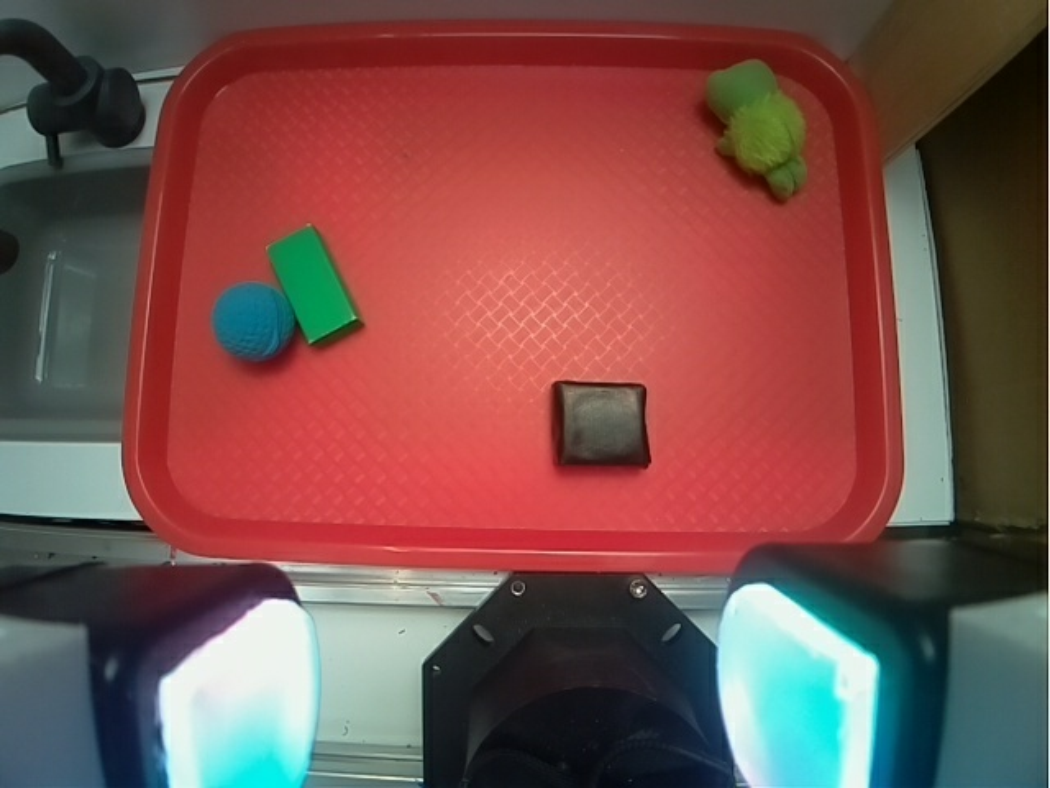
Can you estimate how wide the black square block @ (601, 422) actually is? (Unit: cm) 4.9
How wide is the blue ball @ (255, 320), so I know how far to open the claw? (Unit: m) 0.043
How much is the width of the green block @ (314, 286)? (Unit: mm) 32
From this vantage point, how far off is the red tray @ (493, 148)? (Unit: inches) 12.5
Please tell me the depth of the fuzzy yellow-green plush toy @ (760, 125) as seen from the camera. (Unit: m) 0.294
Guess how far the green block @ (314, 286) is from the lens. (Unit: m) 0.300
